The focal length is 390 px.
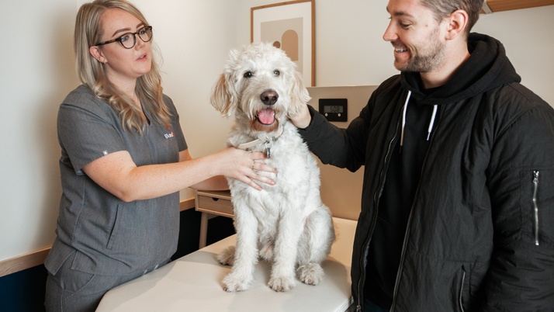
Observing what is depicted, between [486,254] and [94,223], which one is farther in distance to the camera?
[94,223]

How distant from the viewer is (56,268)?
4.75 ft

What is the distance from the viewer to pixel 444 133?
3.61 ft

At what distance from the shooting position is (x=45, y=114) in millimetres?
2031

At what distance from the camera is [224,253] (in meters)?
1.69

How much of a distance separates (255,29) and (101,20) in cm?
201

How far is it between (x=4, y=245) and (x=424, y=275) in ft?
6.42

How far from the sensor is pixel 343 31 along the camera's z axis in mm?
2957

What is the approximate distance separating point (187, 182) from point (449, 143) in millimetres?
849

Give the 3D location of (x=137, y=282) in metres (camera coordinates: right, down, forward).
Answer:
(-0.53, 0.48, 1.49)

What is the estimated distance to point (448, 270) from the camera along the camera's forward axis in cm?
107

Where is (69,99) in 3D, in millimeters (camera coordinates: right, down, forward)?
(-735, -199, 1394)

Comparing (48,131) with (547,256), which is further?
(48,131)

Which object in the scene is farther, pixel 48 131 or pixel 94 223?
pixel 48 131

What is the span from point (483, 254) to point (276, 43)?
2546 millimetres

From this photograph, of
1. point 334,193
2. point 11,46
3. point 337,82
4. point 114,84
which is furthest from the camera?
point 337,82

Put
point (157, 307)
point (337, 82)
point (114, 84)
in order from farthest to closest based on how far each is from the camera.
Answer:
point (337, 82), point (114, 84), point (157, 307)

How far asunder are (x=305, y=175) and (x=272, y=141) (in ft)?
0.59

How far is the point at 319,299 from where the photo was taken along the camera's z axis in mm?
1362

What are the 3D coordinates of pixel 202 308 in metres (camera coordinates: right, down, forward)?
(-0.25, 0.51, 1.31)

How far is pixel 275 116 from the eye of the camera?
1.47 meters

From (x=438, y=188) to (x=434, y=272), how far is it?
226mm

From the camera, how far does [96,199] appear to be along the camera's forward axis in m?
1.45
